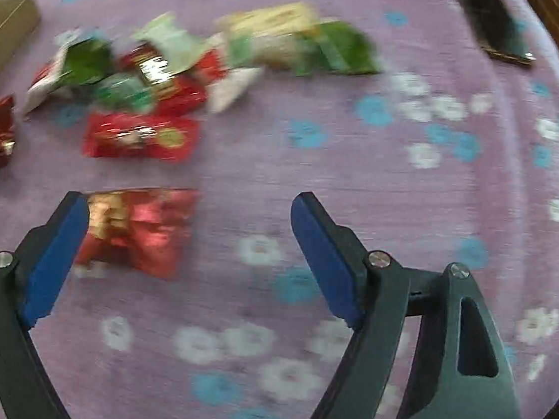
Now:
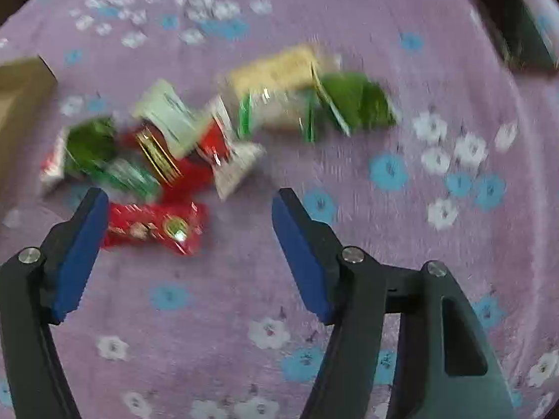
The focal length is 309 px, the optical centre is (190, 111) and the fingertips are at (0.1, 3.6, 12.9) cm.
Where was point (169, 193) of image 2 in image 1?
[163, 107]
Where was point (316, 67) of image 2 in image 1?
[309, 20]
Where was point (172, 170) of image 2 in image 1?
[169, 84]
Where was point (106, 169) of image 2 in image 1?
[100, 85]
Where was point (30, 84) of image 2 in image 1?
[15, 18]
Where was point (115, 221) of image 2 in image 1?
[107, 130]
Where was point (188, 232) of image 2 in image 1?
[180, 142]
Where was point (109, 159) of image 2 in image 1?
[103, 77]
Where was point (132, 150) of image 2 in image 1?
[128, 70]
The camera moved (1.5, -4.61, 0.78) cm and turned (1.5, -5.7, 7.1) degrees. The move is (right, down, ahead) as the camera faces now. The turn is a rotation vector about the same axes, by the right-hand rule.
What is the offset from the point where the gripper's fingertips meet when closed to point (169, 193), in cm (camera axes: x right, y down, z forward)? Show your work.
Same point in image 1: (163, 107)
Lens distortion: small
With the camera's turn undone = (163, 107) rotated by (-1.5, 5.7, -7.1) degrees = (194, 117)
Shift in y = 117 − 193 = -76 px
Pixels from centre = 117 − 111 = 6 px
Depth = (focal length × move down − pixels from centre × move ahead) ÷ shift = (309 × (-4.61) − 6 × 0.78) ÷ (-76) = (-1424.49 − 4.68) ÷ (-76) = -1429.17 ÷ (-76) = 18.8 cm
Right of the camera = (x − centre x) × depth ÷ focal length = (169 − 190) × 18.8 ÷ 309 = -1.3 cm
Down from the camera = (y − centre y) × depth ÷ focal length = (193 − 111) × 18.8 ÷ 309 = 5.0 cm
From the fingertips = (right, down, depth) − fingertips = (-1.3, 5.0, 18.8) − (0.1, 3.6, 12.9) = (-1.4, 1.4, 5.9) cm
Between the fingers? no
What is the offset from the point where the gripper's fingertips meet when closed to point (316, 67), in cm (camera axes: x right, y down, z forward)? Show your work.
Same point in image 1: (309, 20)
Lens distortion: too large to triangulate
Depth ≈ 20.4 cm
Right of the camera ≈ 8.9 cm
Down from the camera ≈ -3.1 cm
From the fingertips = (right, down, depth) − fingertips = (8.9, -3.1, 20.4) − (0.1, 3.6, 12.9) = (8.8, -6.7, 7.5) cm
Between the fingers? no
